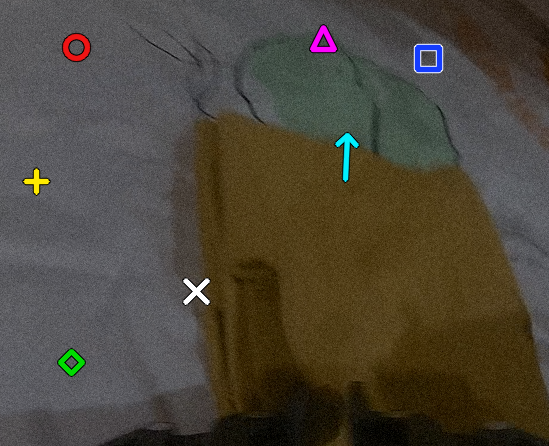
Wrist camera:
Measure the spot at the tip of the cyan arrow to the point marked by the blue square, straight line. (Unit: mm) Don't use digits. Three hundred fifty-seven millimetres
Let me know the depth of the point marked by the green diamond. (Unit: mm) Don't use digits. One hundred fifty-three millimetres
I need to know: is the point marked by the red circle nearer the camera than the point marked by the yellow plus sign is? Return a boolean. False
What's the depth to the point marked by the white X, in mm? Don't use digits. One hundred ninety-four millimetres
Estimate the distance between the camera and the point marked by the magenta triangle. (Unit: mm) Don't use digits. Four hundred ninety-one millimetres
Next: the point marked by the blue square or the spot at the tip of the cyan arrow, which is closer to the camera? The spot at the tip of the cyan arrow
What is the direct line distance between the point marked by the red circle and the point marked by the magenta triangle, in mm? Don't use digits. Two hundred eighty-seven millimetres
